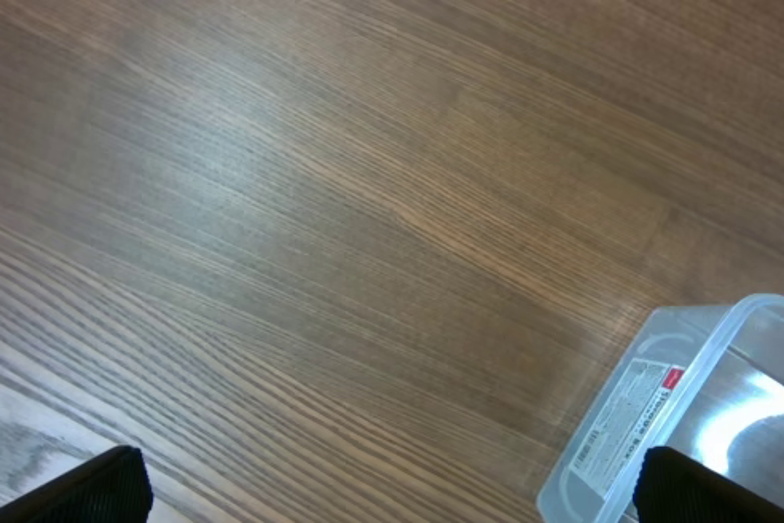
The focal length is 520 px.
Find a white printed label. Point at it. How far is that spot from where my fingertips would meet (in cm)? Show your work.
Where the fingertips would meet: pixel (392, 471), depth ≈ 9.5 cm
White printed label: pixel (649, 380), depth ≈ 29.0 cm
Forward = object depth − fingertip depth = 29.0 − 9.5 = 19.5 cm
Right of the fingertips ≈ 14.3 cm
Down from the fingertips ≈ 1.8 cm
Straight-line distance = √(forward² + right² + down²) = √(19.5² + 14.3² + 1.8²) = 24.2 cm
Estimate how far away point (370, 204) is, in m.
0.342
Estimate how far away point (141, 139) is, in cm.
33.6
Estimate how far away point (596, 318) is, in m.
0.348
